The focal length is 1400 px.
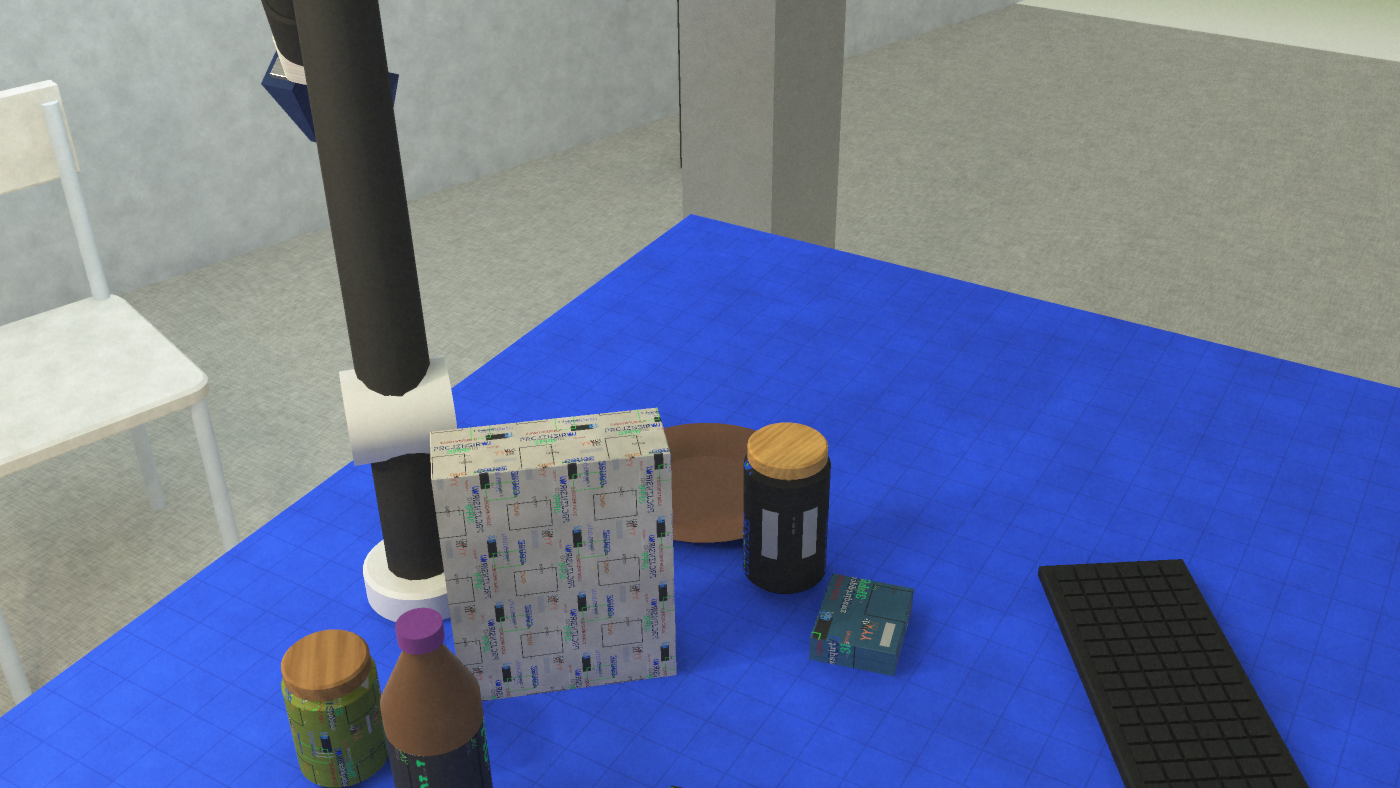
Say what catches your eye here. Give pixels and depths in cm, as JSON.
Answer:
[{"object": "jar", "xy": [786, 507], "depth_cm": 117.7}, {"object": "keyboard", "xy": [1165, 679], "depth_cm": 111.9}]

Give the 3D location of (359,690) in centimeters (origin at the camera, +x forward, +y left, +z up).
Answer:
(101.8, 24.7, -21.5)

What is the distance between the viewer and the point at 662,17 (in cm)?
423.3

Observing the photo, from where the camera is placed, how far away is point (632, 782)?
105.7cm

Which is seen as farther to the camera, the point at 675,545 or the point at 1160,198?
the point at 1160,198

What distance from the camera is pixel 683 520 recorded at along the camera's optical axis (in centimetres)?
132.0

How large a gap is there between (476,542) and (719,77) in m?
1.49

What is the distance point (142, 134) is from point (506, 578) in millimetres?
2657

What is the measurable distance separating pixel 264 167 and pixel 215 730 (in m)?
2.70

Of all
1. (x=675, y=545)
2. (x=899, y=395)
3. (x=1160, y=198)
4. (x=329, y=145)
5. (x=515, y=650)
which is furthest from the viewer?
(x=1160, y=198)

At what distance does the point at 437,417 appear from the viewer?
1.12 meters

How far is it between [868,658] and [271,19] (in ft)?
2.33

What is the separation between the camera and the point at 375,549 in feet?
4.07

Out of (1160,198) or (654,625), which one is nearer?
(654,625)

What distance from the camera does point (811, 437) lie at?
3.919 ft

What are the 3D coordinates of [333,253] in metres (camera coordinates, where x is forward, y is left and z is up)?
(3.628, 0.948, 0.363)

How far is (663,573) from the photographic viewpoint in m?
1.09

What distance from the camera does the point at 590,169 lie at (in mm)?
4066
